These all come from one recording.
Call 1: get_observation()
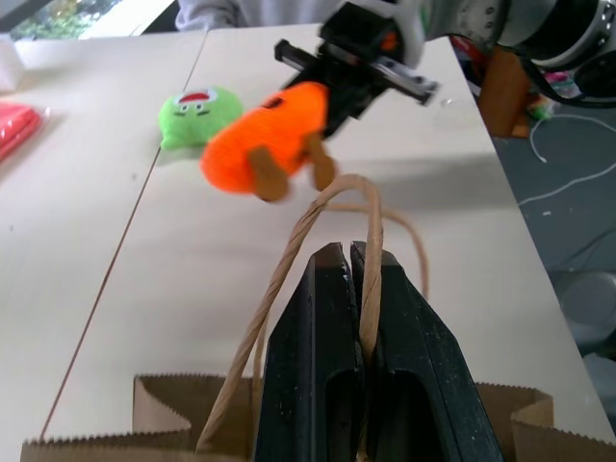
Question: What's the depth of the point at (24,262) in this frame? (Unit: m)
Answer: Roughly 0.356 m.

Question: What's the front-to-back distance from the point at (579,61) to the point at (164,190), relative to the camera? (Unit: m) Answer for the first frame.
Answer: Roughly 0.128 m.

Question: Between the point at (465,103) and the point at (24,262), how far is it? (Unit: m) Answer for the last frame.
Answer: Roughly 0.521 m.

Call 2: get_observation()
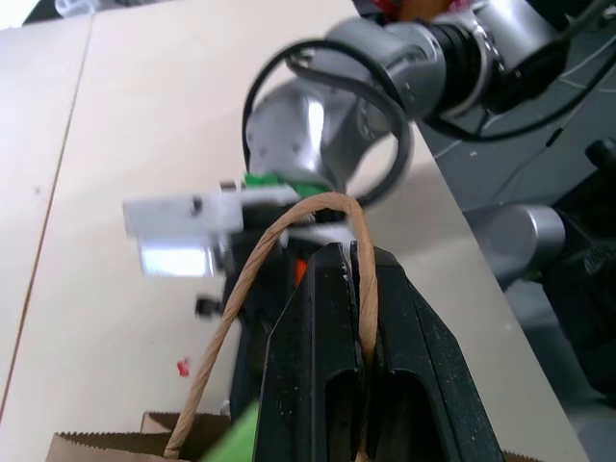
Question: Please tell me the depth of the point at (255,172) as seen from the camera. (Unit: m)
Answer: Roughly 0.221 m.

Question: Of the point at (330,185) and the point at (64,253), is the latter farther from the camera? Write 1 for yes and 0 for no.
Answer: 1

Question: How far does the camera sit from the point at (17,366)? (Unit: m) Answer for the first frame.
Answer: Roughly 0.293 m.

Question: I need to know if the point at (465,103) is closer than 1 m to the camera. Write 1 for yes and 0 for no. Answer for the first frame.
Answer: 1

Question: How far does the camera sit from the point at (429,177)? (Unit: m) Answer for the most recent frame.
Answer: Roughly 0.364 m.

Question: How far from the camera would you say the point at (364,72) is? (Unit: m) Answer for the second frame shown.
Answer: Roughly 0.222 m.

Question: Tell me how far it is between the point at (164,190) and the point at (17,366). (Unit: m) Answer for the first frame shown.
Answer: Roughly 0.203 m.

